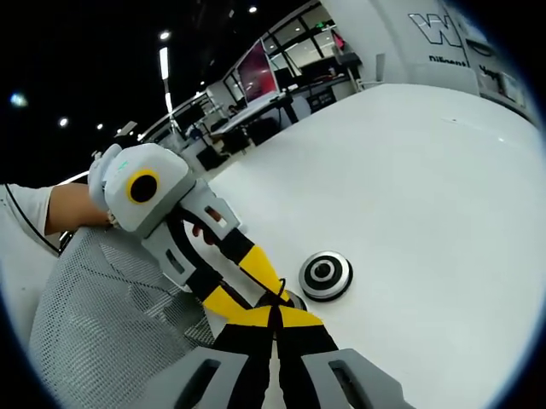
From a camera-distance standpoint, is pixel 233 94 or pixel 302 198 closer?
pixel 302 198

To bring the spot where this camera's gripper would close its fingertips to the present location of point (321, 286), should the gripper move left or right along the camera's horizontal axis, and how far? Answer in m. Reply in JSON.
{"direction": "right", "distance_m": 0.031}

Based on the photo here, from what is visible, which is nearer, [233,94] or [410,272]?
[410,272]

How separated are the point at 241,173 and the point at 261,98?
15.27 inches

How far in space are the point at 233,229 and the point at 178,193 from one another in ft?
0.182

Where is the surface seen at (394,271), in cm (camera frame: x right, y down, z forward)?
(9.9, 4.6, 12.1)

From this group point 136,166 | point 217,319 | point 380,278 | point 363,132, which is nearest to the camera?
point 136,166

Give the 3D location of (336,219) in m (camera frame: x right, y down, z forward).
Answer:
(0.067, 0.003, 0.190)

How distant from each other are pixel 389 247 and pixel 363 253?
0.025m

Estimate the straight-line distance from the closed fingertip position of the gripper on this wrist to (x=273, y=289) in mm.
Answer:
10

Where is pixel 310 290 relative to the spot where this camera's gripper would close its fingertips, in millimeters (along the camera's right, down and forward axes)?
(23, -5, 4)

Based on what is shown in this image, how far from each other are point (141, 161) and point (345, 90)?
225.5cm

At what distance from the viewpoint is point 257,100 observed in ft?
2.008

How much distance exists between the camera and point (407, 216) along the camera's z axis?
0.146 meters

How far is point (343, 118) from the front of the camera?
39.5 centimetres

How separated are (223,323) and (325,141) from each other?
14.08 inches

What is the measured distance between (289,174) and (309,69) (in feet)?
8.429

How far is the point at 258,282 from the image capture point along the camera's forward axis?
0.128 meters

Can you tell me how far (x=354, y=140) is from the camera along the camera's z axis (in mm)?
292

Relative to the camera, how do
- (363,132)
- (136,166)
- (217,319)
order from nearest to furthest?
(136,166), (217,319), (363,132)

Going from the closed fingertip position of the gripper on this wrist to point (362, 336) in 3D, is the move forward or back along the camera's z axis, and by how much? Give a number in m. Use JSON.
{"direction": "back", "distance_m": 0.026}

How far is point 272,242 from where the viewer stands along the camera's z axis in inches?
8.28

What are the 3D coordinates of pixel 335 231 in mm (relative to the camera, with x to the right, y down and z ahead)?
(62, 16, 180)

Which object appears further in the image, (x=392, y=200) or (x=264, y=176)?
(x=264, y=176)

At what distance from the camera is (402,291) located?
4.18 inches

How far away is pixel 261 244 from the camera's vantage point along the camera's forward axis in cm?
21.6

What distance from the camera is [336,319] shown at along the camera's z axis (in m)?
0.119
